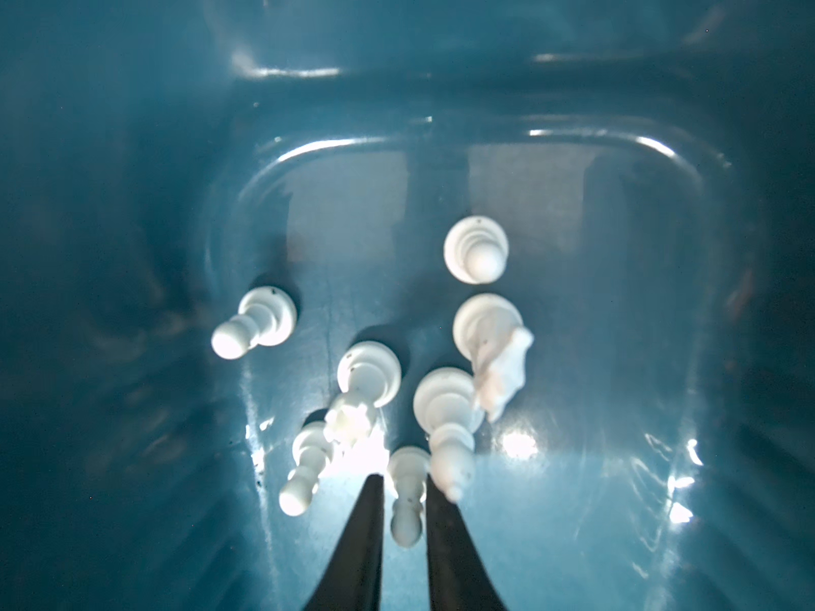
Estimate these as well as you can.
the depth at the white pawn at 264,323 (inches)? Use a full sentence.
The white pawn at 264,323 lies at roughly 3.5 inches from the camera.
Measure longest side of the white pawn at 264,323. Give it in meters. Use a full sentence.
The estimated length of the white pawn at 264,323 is 0.022 meters.
